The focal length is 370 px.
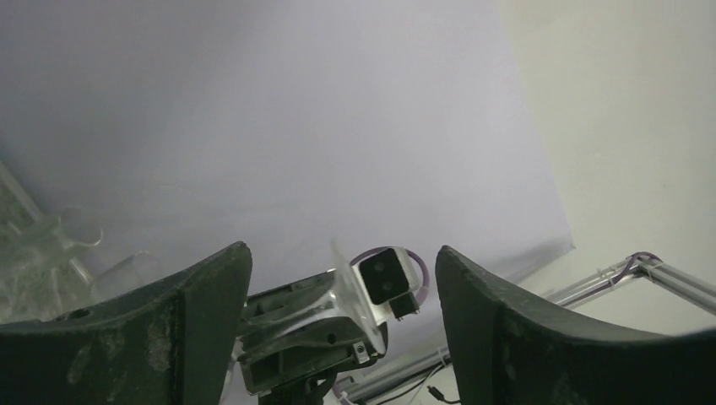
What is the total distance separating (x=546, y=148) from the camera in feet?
2.490

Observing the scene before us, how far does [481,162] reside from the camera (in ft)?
2.366

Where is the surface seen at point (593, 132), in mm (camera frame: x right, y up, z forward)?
(503, 153, 768)

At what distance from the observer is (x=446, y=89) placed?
67.2 cm

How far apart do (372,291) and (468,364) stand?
21.8 centimetres

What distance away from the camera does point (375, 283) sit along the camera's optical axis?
319mm

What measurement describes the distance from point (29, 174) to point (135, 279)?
0.374m

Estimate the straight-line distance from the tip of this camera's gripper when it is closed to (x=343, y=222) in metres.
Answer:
0.560

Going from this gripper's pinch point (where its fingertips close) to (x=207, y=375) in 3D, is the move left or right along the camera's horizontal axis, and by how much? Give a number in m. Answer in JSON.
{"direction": "left", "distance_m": 0.037}

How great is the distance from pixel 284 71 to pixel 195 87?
0.509 feet

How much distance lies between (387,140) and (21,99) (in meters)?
0.633

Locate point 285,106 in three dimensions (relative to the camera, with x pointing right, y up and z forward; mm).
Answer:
(-124, 172, 637)

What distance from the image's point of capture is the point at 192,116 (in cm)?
63.0

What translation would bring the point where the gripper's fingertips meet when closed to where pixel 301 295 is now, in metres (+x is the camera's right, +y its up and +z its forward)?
(-0.035, -0.051, 0.124)

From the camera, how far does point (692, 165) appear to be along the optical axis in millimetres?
813

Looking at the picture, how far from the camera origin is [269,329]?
0.204m

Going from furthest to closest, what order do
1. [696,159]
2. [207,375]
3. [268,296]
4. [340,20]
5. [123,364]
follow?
1. [696,159]
2. [340,20]
3. [268,296]
4. [207,375]
5. [123,364]

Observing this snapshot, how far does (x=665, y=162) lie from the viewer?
80.4 centimetres

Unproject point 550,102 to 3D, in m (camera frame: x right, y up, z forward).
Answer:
(0.395, 0.209, 0.739)

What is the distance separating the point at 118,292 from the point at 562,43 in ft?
2.868

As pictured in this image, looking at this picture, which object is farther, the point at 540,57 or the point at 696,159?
the point at 696,159

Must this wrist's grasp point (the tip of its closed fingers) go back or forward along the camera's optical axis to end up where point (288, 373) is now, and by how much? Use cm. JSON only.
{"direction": "forward", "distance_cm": 11.2}

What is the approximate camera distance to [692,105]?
30.59 inches

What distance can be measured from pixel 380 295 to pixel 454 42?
522 mm

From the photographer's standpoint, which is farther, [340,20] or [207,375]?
[340,20]

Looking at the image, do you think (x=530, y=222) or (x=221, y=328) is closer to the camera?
(x=221, y=328)

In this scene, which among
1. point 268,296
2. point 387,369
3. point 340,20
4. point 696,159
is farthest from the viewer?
point 696,159
